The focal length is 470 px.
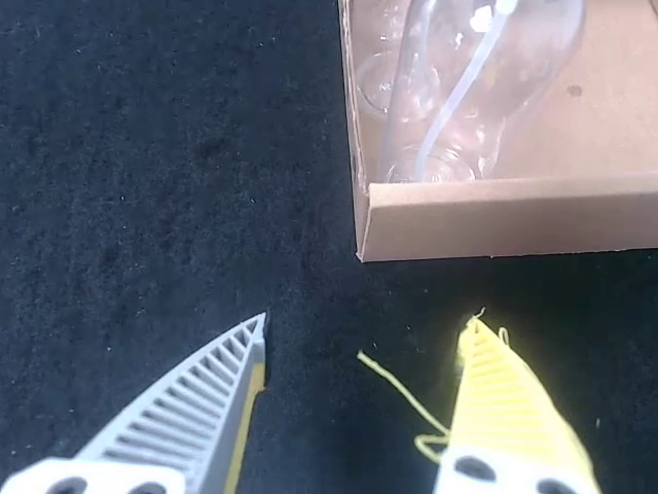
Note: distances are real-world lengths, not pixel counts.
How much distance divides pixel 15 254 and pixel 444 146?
0.577 feet

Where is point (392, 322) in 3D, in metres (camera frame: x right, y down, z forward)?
(0.027, 0.030, 0.170)

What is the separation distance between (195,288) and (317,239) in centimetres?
5.0

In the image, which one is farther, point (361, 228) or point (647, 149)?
point (647, 149)

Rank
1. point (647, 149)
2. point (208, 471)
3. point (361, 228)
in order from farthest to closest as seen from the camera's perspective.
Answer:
1. point (647, 149)
2. point (361, 228)
3. point (208, 471)

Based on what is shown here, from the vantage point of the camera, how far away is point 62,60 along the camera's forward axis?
21.5 centimetres

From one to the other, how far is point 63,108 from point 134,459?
17.7cm

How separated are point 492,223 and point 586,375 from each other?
67mm

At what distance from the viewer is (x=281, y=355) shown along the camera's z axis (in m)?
0.166

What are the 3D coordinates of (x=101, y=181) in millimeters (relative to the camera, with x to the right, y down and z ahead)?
(-88, -24, 192)

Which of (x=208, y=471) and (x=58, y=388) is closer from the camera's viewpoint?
(x=208, y=471)

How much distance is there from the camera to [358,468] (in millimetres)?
152

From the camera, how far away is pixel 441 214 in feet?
0.440

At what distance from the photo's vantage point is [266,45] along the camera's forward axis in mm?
217

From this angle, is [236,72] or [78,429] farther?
[236,72]

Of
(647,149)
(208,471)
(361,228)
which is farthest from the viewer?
(647,149)

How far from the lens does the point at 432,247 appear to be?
0.165 metres

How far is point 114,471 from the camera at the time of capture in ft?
0.229

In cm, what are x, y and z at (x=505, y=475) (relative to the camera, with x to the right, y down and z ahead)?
(2.9, 3.7, 7.3)

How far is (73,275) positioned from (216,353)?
0.319ft

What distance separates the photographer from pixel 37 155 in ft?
0.645

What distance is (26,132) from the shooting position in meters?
0.201

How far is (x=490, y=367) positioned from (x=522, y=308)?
0.070m
